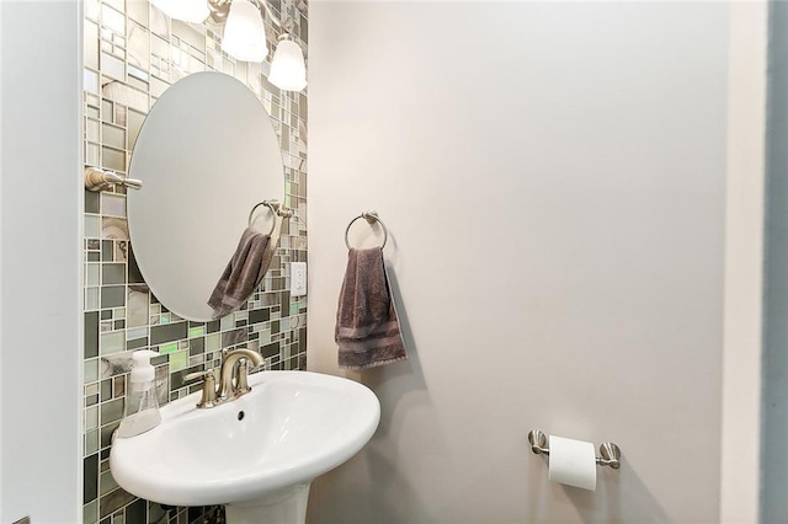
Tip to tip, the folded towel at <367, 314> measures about 34.1 cm.
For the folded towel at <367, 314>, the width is 17.2 cm.
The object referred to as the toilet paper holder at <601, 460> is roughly 23.5 cm long.
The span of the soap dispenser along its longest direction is 16.7 cm.
